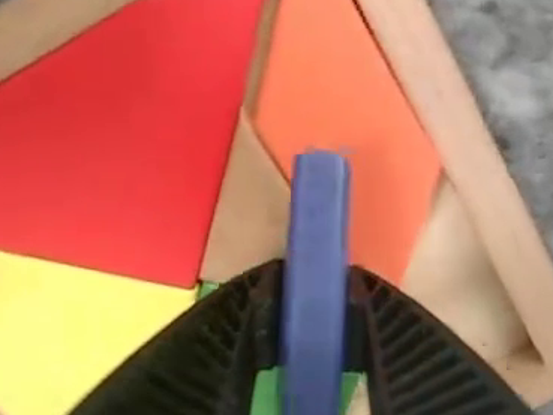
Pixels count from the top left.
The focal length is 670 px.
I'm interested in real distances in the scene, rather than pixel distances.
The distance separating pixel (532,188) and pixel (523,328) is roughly 0.032 m.
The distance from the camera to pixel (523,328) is 0.144 m.
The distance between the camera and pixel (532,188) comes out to 0.135 m.
